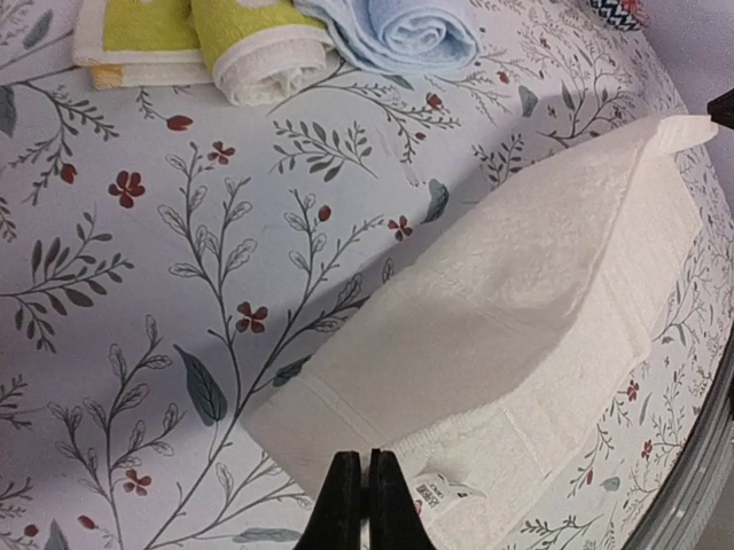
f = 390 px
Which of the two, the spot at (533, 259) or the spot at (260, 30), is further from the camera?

the spot at (533, 259)

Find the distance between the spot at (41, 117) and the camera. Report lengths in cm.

13.3 centimetres

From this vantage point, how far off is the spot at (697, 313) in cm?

31.2 centimetres

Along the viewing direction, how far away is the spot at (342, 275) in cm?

17.5 centimetres

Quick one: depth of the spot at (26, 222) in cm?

12.6 centimetres

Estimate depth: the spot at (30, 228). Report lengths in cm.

12.6 centimetres

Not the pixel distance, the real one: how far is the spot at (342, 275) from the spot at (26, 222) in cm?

14.7 centimetres

